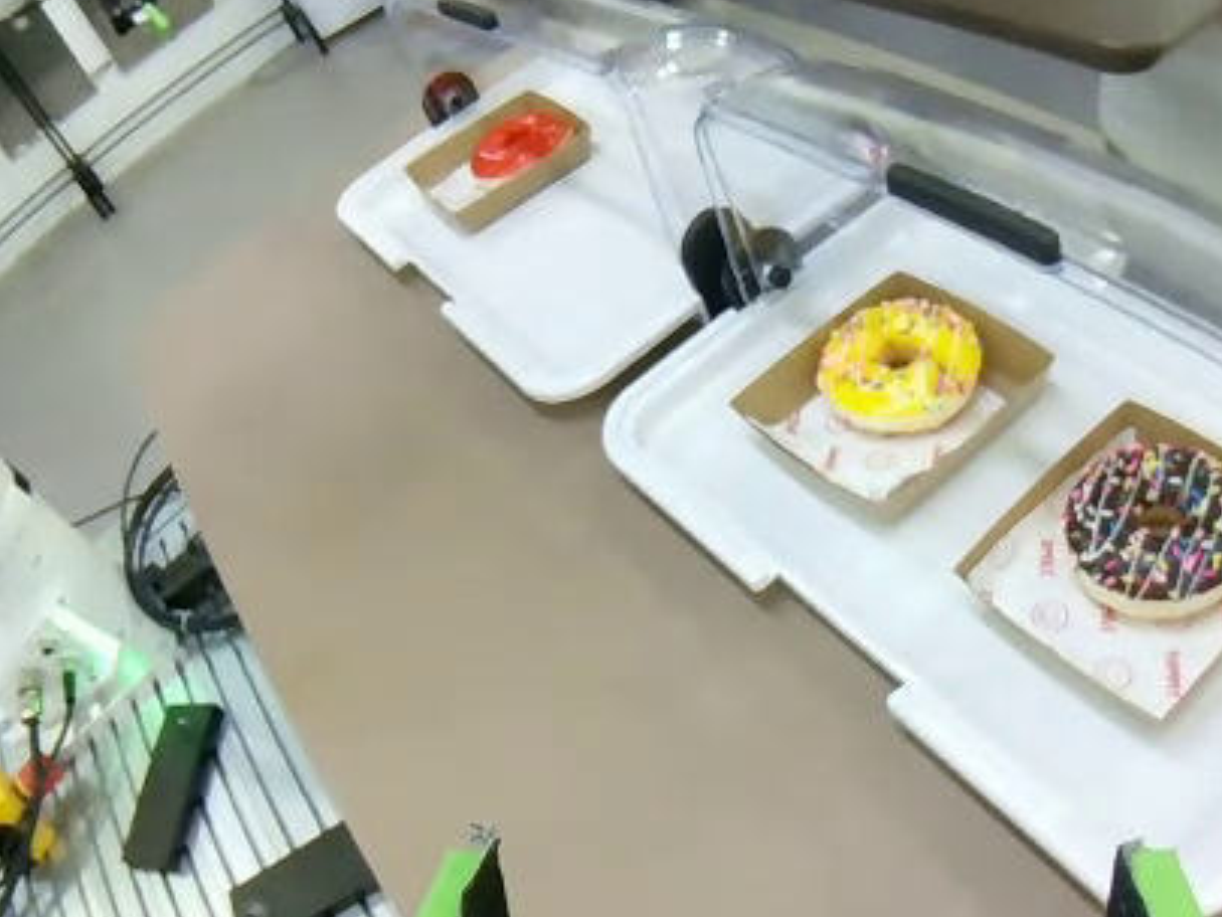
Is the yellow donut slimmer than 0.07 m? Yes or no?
no
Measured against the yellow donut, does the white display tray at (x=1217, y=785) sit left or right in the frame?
right
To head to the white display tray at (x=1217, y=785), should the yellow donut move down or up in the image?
down
